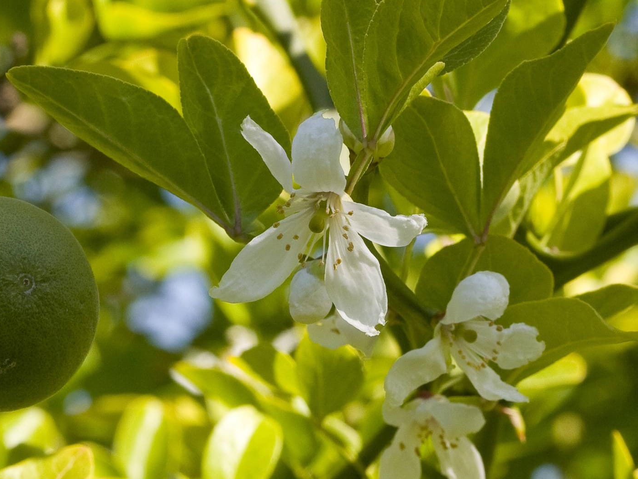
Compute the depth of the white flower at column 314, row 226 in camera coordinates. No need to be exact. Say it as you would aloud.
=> twenty-five centimetres
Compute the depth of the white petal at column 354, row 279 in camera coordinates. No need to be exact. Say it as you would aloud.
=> twenty-four centimetres
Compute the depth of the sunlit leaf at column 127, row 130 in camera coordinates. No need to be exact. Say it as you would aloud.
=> twenty-four centimetres
